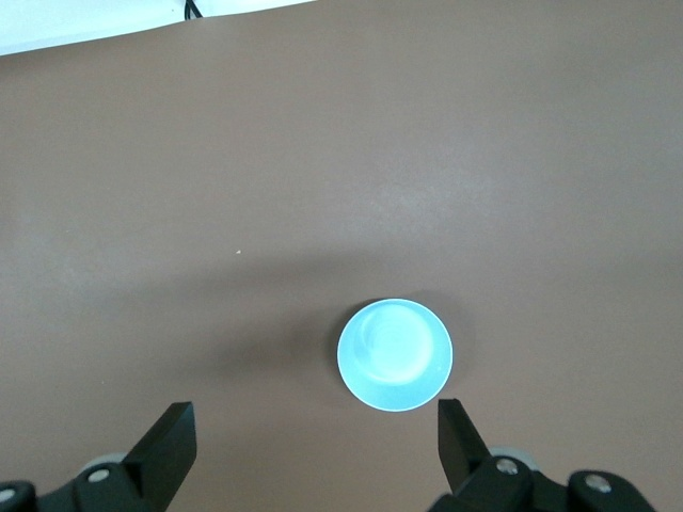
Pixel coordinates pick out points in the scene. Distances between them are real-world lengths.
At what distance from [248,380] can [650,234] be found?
0.485 m

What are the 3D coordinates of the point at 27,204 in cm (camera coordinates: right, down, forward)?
(-37.1, -6.3, 47.9)

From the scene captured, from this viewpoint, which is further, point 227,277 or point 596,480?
point 227,277

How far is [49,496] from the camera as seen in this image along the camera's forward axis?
4.09 inches

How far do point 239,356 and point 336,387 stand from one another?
11.8 centimetres

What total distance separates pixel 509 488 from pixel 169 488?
0.326 ft

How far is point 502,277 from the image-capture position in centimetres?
46.5

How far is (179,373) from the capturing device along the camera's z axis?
0.482 metres

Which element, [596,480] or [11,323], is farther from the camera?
[11,323]

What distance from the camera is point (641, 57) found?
449mm

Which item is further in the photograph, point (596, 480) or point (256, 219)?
point (256, 219)

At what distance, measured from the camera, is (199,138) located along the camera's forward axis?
0.470 metres

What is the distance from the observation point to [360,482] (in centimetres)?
48.1

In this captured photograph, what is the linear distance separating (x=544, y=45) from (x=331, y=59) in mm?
237

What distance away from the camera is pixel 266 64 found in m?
0.464

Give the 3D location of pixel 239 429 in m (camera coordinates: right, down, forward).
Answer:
(-0.123, 0.202, 0.482)

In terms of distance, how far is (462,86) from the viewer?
0.457m
